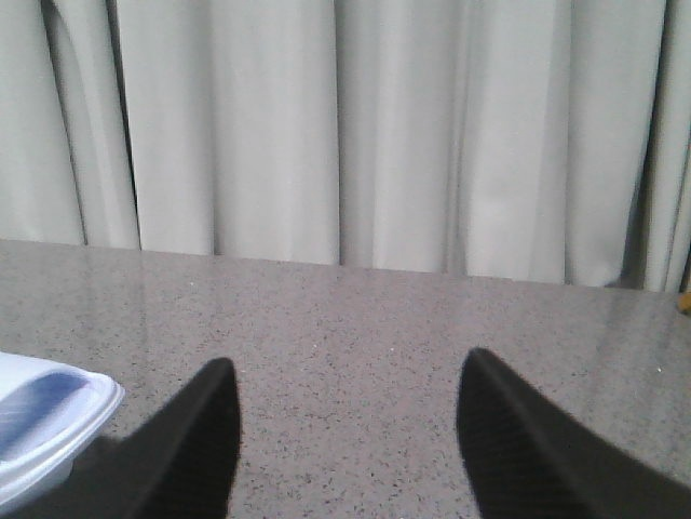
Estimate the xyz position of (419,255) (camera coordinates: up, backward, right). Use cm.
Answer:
(-1.0, -70.3, 9.3)

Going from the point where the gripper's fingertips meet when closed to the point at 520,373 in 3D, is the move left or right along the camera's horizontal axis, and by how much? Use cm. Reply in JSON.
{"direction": "right", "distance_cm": 3.1}

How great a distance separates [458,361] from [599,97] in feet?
1.212

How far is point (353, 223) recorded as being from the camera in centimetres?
71.0

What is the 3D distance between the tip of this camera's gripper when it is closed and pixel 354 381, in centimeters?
35.1

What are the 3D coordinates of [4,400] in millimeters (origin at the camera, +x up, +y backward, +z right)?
(-78, -275, -178)

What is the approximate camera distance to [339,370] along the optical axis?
0.474 meters

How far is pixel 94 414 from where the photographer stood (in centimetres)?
27.2

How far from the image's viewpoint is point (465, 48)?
640 mm

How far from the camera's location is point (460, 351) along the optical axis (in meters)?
0.515

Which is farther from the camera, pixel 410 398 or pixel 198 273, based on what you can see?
pixel 198 273

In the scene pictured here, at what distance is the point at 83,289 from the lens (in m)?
0.603

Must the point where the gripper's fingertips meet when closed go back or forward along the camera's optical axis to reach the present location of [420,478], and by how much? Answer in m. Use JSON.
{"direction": "forward", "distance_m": 0.240}

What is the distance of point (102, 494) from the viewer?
0.068 m

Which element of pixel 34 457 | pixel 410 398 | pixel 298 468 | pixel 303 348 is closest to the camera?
pixel 34 457

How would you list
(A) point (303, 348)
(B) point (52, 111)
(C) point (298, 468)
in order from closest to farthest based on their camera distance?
1. (C) point (298, 468)
2. (A) point (303, 348)
3. (B) point (52, 111)

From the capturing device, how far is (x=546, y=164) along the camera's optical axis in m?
0.645

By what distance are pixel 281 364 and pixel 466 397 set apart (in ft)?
1.224

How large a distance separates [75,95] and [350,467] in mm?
580

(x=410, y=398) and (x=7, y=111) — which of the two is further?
(x=7, y=111)

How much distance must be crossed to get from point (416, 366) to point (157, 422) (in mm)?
418

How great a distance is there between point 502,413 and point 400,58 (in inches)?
22.90

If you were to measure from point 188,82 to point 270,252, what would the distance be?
0.784ft

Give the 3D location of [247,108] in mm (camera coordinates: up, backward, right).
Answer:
(179, -682, -131)

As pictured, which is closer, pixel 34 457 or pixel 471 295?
pixel 34 457

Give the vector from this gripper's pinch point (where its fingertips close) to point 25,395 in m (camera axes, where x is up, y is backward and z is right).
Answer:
(-0.047, -0.170, -0.175)

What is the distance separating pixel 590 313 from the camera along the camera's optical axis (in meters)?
0.610
